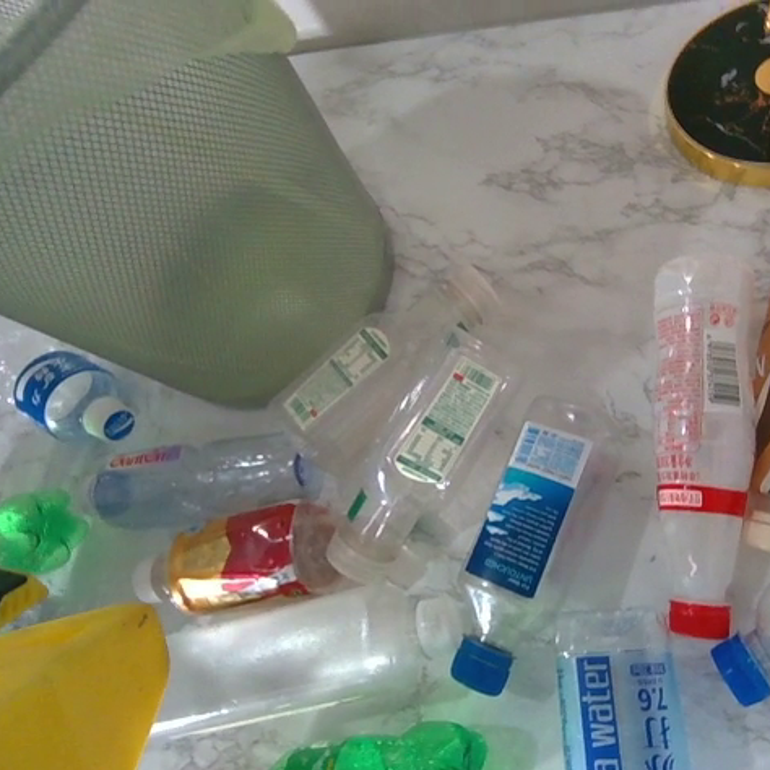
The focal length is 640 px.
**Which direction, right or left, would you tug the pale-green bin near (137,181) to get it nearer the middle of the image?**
right

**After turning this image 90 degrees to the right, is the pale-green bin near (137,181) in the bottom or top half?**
top

